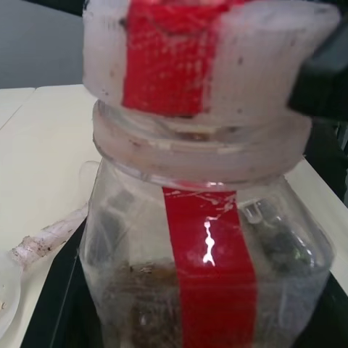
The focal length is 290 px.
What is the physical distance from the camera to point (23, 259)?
0.174m

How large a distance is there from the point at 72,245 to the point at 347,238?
241 mm

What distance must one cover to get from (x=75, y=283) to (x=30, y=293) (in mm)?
169

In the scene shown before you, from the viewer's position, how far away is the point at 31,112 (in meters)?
0.439

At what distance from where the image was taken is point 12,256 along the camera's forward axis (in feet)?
0.564

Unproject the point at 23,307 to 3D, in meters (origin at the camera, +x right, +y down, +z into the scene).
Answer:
(-0.103, 0.092, 0.186)

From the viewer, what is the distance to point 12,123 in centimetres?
40.9

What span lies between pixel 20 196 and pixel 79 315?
0.258 meters

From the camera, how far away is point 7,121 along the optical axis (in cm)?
41.4

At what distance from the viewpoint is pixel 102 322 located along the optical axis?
0.060 metres

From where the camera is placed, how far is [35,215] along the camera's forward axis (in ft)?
0.840

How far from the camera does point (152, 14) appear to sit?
55 mm

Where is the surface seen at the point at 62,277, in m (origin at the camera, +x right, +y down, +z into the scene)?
(-0.025, 0.023, 0.061)

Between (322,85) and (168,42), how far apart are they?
3.3cm

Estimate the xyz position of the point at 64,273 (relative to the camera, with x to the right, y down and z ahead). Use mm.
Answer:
(-25, 23, 62)

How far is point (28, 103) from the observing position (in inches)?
18.53
